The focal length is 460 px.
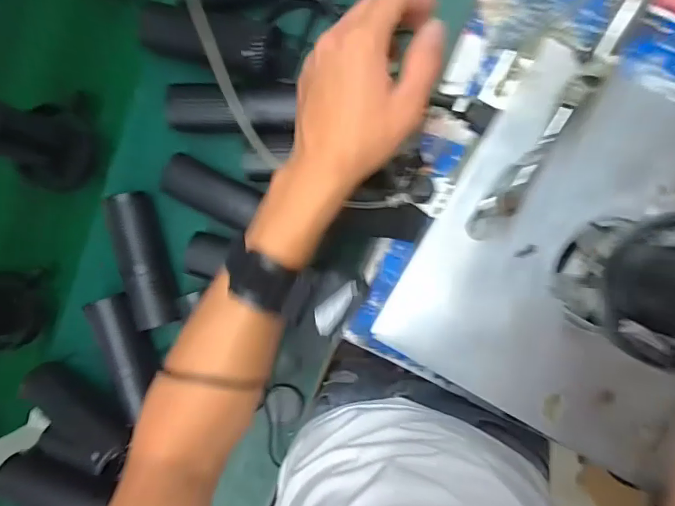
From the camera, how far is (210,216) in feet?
1.91

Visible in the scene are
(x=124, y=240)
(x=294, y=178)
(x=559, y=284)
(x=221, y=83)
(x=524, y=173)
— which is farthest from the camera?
(x=124, y=240)

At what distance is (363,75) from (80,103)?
16.98 inches

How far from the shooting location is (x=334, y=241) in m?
0.56

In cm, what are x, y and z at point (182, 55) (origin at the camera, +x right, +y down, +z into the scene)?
(-19.9, -25.1, 60.3)

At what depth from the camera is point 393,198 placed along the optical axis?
46.8 cm

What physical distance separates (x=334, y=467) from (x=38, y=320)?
0.43 m

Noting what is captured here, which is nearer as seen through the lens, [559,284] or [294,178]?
[294,178]

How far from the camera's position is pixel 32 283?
0.58m

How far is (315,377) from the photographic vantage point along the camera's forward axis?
0.58 m

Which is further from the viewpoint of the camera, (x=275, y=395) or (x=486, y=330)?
(x=275, y=395)

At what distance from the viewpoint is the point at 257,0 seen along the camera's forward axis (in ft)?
1.86

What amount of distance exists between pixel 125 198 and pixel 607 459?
58.0 cm

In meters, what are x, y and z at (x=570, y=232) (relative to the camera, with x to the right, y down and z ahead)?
(0.205, -0.018, 0.410)

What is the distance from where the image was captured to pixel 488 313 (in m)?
0.42

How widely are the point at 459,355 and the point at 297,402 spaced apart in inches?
9.74

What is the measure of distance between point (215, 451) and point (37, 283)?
42.1cm

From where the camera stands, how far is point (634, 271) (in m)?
0.29

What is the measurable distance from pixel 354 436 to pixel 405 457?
0.273 feet

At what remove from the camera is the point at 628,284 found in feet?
0.97

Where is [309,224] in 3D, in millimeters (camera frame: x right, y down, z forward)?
(-17, -17, 289)

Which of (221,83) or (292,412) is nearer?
(221,83)

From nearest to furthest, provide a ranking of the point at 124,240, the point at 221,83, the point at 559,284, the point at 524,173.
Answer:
the point at 524,173, the point at 559,284, the point at 221,83, the point at 124,240
